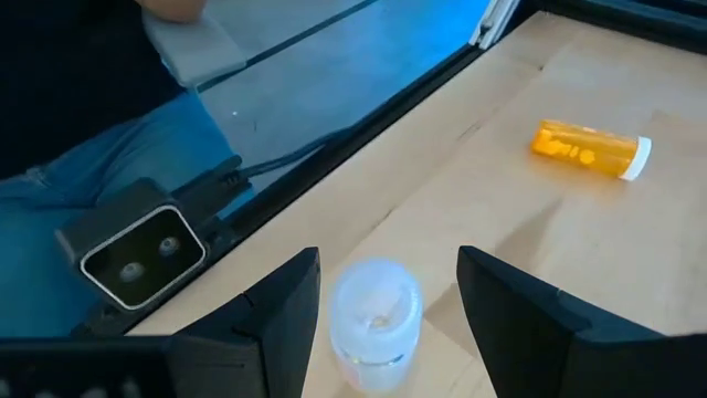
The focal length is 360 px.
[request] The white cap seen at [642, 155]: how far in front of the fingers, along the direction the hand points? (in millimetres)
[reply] 111 millimeters
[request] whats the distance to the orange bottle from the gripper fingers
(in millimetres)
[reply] 186 millimeters
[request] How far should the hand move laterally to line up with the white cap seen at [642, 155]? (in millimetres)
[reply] right: 156 millimeters
